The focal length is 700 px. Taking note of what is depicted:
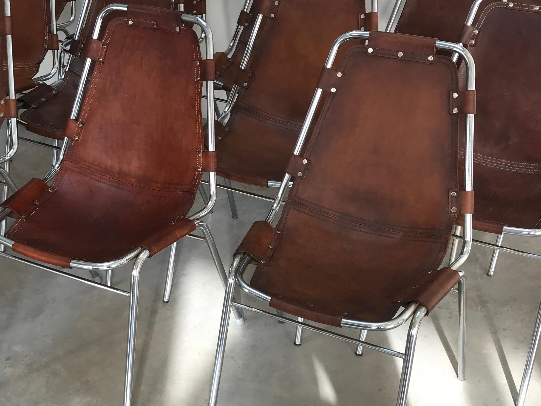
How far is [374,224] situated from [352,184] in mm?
142

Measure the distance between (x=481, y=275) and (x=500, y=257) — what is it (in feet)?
0.58

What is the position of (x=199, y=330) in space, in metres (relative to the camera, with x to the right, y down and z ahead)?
(-0.26, 0.46, 2.54)

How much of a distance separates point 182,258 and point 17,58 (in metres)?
1.36

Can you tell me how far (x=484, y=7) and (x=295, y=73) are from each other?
2.49 feet

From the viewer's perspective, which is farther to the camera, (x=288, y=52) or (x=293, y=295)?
(x=288, y=52)

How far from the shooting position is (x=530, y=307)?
2.77 m

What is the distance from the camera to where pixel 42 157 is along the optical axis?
3.74 meters

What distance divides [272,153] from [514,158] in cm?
91

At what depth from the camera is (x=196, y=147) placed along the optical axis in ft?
7.54

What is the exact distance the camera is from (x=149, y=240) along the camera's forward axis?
1958 millimetres

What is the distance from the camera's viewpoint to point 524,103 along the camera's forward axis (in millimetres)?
2584

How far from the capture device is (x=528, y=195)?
2473 mm

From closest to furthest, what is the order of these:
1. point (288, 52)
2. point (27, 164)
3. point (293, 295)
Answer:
point (293, 295) < point (288, 52) < point (27, 164)

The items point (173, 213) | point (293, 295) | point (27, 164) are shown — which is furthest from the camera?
point (27, 164)

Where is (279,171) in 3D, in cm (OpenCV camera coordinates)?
(3, -12, 264)

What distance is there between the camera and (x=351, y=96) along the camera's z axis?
2189 millimetres

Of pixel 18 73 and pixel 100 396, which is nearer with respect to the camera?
pixel 100 396

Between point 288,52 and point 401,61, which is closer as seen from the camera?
point 401,61

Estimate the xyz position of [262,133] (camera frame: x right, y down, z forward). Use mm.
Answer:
(-34, -282, 2876)

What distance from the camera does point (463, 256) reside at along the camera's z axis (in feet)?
6.53

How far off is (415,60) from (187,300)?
1.24 meters

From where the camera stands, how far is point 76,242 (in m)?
2.09
